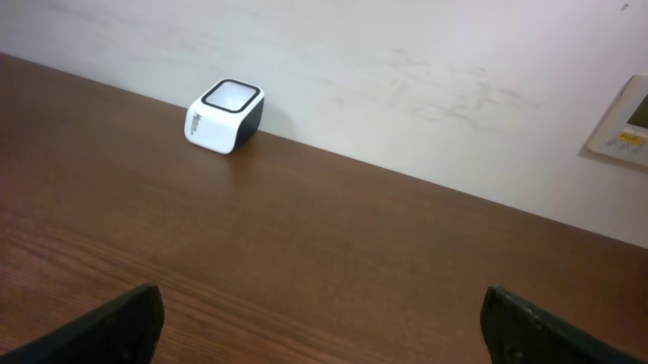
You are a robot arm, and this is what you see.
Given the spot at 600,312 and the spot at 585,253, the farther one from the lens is the spot at 585,253.
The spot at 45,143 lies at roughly 43.9 centimetres from the camera.
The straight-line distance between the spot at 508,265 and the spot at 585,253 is 19.2 centimetres.
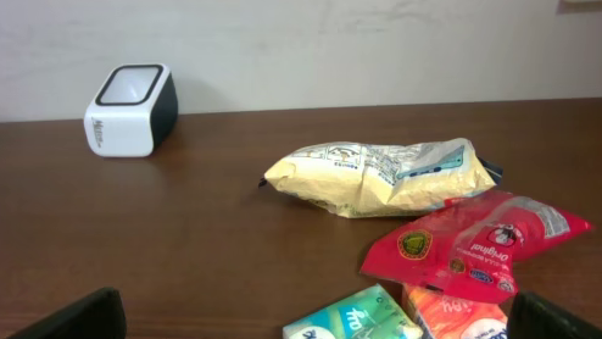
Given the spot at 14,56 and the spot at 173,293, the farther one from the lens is the spot at 14,56.
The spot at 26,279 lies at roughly 34.5 centimetres from the camera.
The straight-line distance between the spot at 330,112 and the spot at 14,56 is 49.2 centimetres.
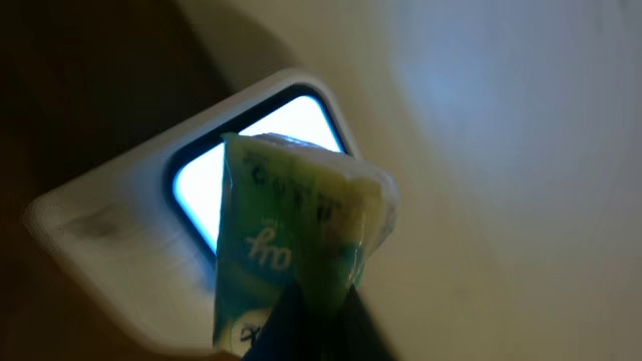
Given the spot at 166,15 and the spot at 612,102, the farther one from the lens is the spot at 166,15.
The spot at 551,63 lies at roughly 14.6 centimetres from the camera.
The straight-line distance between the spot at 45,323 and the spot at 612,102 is 26.8 centimetres.
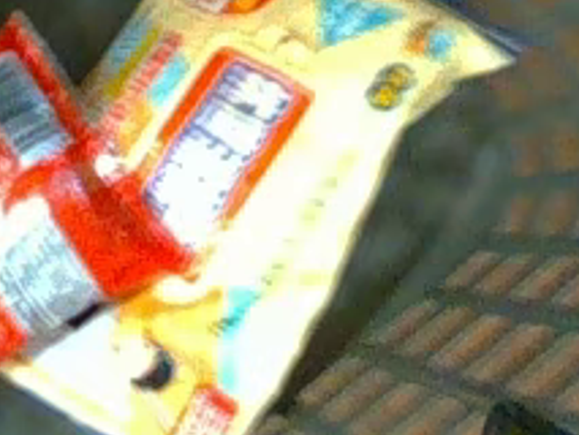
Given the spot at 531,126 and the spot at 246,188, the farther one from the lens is the spot at 531,126.
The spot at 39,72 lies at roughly 31.7 centimetres from the camera.
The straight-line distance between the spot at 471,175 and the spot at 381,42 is 8.5 centimetres.
